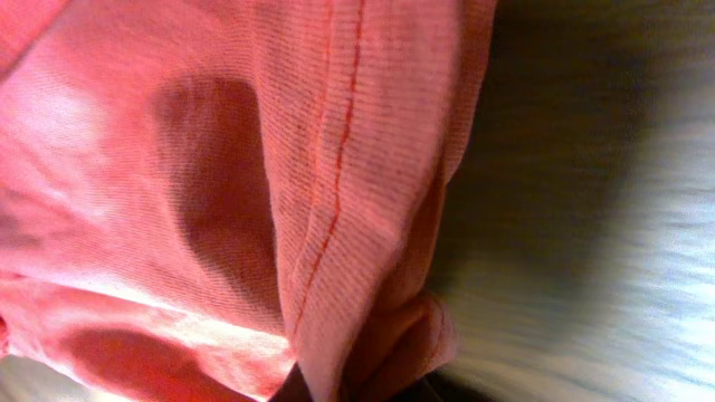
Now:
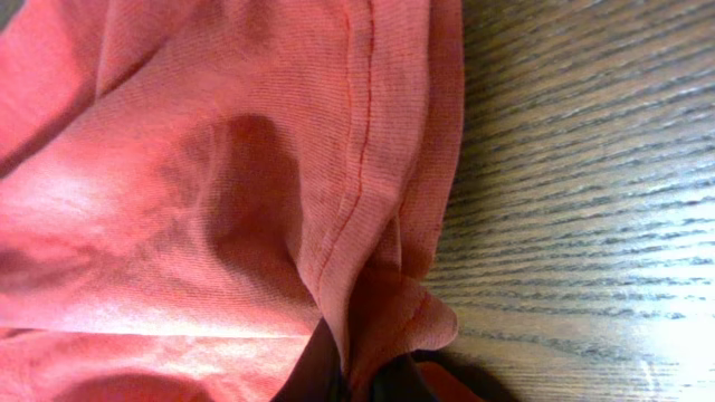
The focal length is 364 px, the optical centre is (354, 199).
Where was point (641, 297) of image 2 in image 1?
out of view
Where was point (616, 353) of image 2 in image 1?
out of view
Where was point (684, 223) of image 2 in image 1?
out of view
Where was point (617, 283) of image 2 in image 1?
out of view
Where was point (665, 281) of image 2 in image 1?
out of view
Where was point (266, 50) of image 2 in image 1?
out of view
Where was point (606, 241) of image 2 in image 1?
out of view
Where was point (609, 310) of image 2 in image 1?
out of view
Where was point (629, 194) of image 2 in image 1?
out of view
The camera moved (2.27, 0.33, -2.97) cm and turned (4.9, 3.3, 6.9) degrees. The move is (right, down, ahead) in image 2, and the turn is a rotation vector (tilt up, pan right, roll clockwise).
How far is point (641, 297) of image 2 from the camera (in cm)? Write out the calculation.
Same point in image 1: out of view, so can't triangulate
Estimated depth ≈ 8.2 cm
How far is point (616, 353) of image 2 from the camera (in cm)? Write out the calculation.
Same point in image 1: out of view, so can't triangulate
Estimated depth ≈ 8.9 cm
